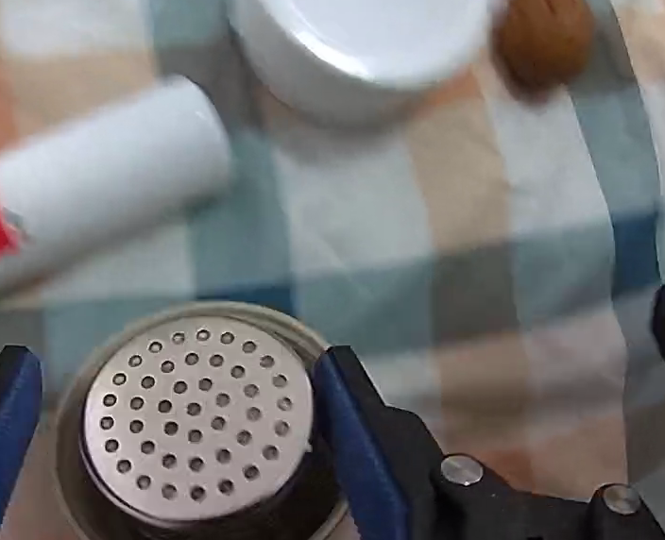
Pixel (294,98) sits 15.2 cm from the camera.
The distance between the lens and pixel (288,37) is 13.6 cm.
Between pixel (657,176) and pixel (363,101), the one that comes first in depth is pixel (363,101).
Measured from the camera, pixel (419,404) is 17.0 cm away.
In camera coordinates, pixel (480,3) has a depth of 14.9 cm.
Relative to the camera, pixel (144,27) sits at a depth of 14.3 cm.
